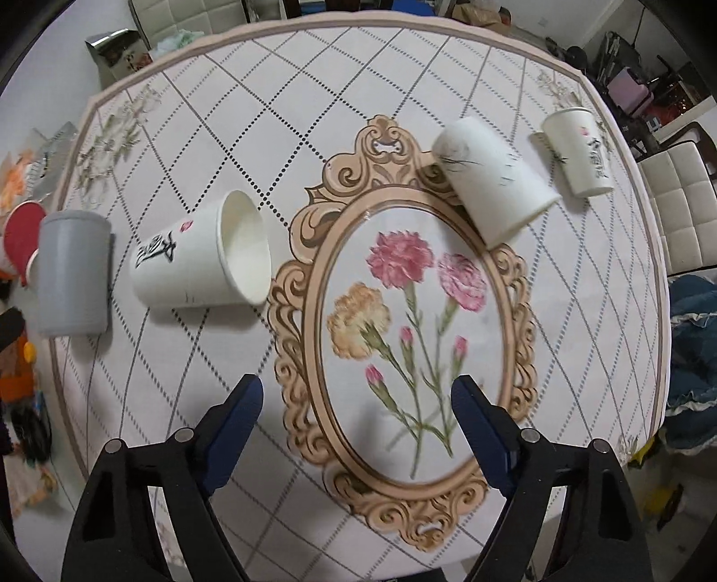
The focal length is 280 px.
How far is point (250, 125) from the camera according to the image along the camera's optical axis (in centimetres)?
19.9

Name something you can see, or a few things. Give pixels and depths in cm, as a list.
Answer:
- floral medallion (402, 323): 19.6 cm

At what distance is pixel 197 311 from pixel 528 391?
0.281 meters

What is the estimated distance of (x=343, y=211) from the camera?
198 mm

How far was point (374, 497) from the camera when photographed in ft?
0.610

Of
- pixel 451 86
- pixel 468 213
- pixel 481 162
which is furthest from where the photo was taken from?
pixel 451 86

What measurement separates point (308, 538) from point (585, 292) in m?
0.355

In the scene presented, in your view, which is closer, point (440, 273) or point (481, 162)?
point (481, 162)

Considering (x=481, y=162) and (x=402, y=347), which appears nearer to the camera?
(x=481, y=162)

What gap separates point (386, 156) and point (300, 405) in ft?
0.677

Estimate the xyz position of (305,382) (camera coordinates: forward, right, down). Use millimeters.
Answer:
(190, -36, 56)

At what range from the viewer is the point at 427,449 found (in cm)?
19.1

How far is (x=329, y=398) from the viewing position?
0.190m

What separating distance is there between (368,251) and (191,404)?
0.608ft

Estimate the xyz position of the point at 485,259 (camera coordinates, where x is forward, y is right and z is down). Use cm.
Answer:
(20.3, 10.4, -3.6)

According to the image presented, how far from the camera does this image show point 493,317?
0.200 m

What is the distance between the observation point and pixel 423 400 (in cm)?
19.3

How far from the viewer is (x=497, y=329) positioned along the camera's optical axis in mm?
200
